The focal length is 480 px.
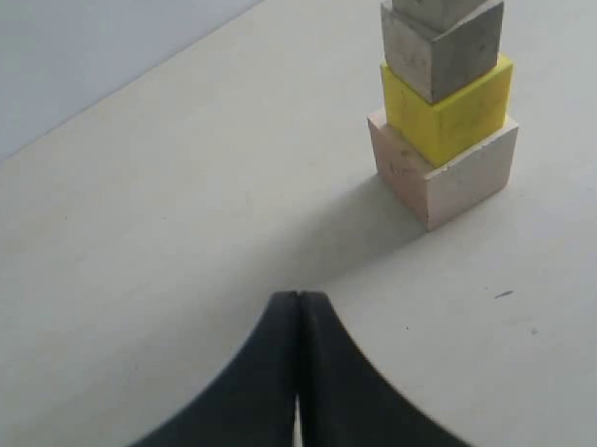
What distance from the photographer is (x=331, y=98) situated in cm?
51.4

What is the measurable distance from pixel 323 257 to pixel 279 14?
359 mm

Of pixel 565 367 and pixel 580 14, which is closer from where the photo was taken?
pixel 565 367

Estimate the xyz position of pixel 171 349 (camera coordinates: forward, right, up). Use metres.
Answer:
(0.416, -0.109, -0.107)

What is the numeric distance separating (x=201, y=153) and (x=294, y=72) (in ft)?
0.47

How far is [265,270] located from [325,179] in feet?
0.35

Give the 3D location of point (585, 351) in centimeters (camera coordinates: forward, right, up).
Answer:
(33.5, 19.6, -8.7)

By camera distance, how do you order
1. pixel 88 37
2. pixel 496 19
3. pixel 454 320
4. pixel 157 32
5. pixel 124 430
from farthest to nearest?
pixel 157 32
pixel 88 37
pixel 124 430
pixel 454 320
pixel 496 19

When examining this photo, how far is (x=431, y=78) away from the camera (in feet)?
0.91

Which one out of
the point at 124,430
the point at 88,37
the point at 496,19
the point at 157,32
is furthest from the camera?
the point at 157,32

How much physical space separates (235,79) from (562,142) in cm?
35.6

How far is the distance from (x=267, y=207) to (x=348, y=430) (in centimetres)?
40.3

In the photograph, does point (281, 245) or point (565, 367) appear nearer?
point (565, 367)

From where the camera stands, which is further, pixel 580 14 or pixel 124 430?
pixel 580 14

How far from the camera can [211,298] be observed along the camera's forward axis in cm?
43.1

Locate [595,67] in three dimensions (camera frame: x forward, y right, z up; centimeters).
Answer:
(44.5, 27.7, 14.6)

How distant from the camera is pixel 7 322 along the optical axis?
0.48 m

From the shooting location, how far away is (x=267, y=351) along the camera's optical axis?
0.289 ft

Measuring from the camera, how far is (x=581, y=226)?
37.7 centimetres

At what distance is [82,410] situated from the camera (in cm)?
41.0

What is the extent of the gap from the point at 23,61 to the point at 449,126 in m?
0.47

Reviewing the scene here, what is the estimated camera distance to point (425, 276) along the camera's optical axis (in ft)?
1.28

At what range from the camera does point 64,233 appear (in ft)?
1.69
